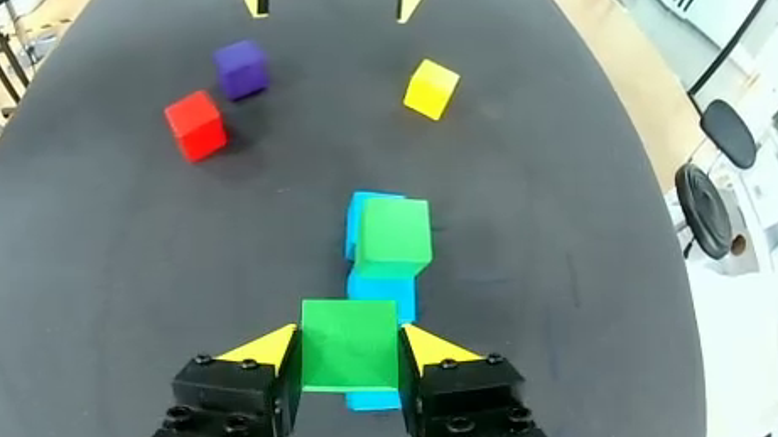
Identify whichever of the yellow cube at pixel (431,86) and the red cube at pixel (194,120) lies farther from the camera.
I think the yellow cube.

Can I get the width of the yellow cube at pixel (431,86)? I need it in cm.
Best guess: 3.3 cm.

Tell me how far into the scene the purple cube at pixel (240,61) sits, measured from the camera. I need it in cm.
It's about 23.1 cm away.

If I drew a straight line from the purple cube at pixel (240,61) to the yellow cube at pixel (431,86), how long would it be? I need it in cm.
14.0 cm

